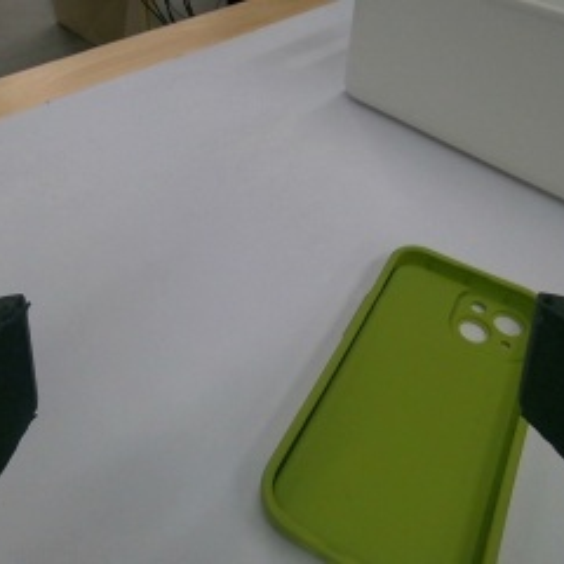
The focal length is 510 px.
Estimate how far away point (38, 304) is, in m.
0.236
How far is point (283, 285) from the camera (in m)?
0.248
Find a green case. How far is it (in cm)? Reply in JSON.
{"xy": [386, 482], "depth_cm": 18.3}
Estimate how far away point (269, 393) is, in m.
0.208
